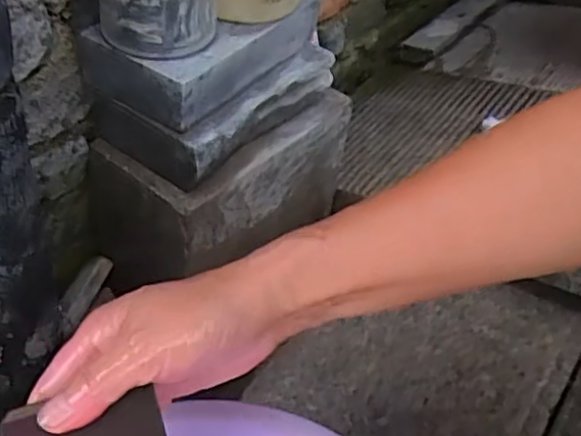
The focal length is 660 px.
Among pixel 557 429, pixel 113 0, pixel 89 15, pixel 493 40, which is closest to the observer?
pixel 113 0

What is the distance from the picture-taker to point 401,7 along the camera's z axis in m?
0.980

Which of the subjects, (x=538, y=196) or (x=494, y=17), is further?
(x=494, y=17)

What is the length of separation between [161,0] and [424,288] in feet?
0.889

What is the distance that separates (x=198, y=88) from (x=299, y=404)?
29.2 centimetres

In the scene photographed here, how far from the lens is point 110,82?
509mm

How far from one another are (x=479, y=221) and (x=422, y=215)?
0.027m

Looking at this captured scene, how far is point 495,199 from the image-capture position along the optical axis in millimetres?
315

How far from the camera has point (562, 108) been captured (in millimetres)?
318

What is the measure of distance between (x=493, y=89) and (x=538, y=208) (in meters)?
0.603

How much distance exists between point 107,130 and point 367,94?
1.479 feet

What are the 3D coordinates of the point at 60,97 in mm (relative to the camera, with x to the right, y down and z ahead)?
(-191, -100, 527)

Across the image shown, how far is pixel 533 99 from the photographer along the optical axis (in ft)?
2.836

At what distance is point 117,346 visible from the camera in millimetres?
297

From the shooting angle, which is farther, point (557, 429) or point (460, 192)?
point (557, 429)

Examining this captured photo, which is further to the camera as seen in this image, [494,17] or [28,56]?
[494,17]

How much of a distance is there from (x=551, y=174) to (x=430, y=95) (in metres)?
0.584

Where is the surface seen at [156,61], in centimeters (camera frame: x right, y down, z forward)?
(-10.0, -11.7, 48.0)

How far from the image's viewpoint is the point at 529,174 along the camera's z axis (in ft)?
1.030

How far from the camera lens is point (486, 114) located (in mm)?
819

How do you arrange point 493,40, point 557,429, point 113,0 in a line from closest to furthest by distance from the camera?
point 113,0, point 557,429, point 493,40

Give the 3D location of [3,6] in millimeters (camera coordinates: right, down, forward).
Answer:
(-167, -123, 366)

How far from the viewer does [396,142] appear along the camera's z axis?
0.799m
